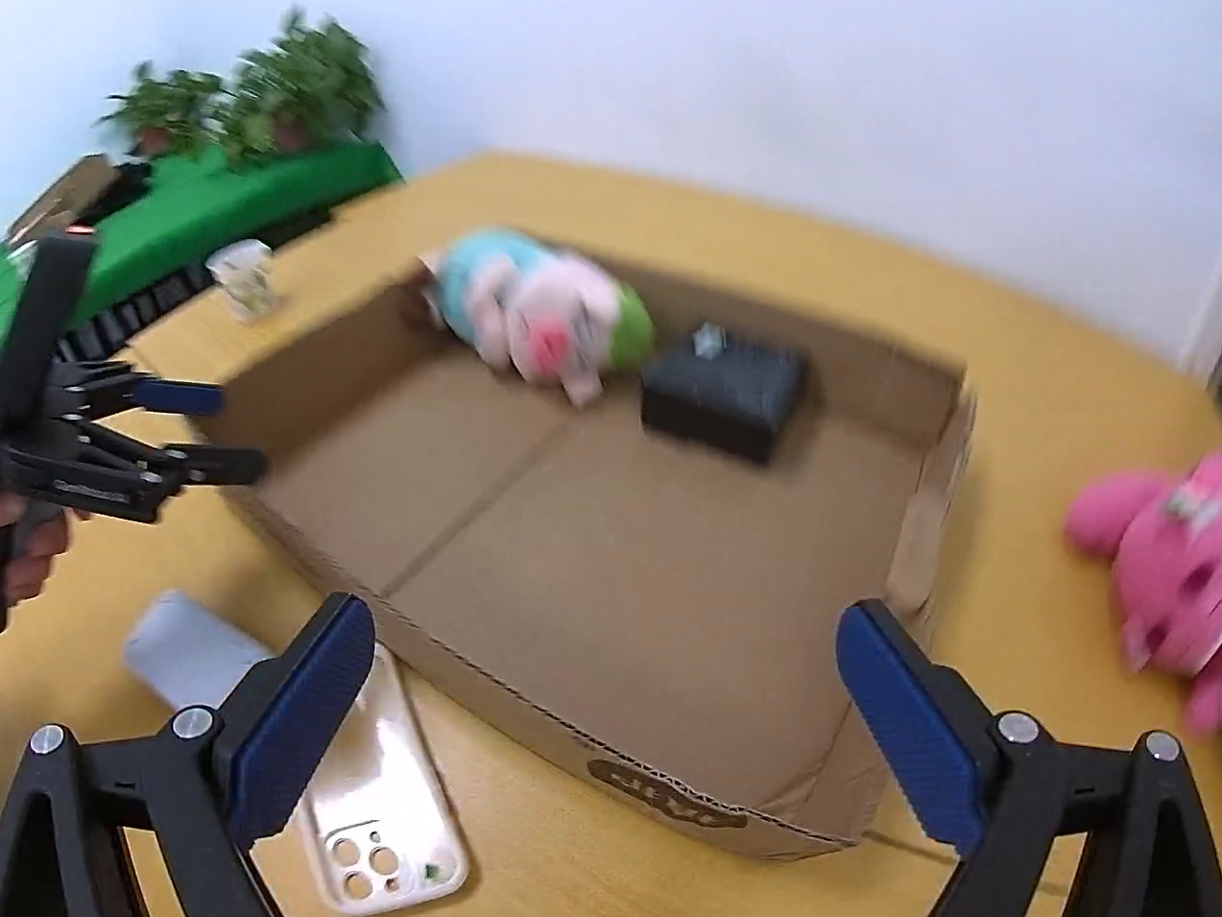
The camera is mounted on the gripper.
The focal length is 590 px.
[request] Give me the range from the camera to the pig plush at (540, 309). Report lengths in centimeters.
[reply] 41.2 cm or so.
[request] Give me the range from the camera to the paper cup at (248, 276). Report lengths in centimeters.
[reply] 53.6 cm or so.
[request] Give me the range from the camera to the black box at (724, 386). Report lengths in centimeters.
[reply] 39.5 cm or so.
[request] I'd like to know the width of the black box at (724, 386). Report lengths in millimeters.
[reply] My estimate is 108 mm.
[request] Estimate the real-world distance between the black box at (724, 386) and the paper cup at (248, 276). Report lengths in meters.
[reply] Close to 0.499 m.
